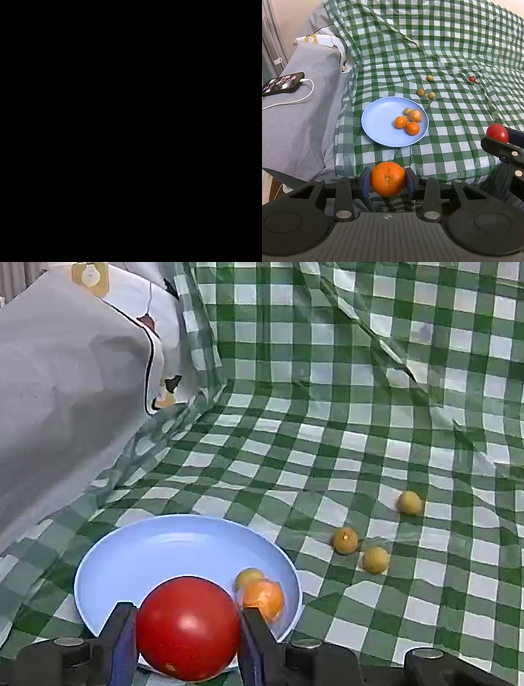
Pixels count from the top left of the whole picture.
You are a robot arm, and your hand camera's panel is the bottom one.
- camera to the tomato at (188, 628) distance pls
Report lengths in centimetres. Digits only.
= 12.7
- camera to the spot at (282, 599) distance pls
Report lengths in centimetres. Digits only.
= 45.6
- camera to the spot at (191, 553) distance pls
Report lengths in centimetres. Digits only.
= 52.5
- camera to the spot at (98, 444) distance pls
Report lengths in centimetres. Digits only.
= 67.3
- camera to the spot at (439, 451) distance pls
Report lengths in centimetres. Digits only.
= 71.9
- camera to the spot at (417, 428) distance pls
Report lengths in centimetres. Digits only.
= 74.0
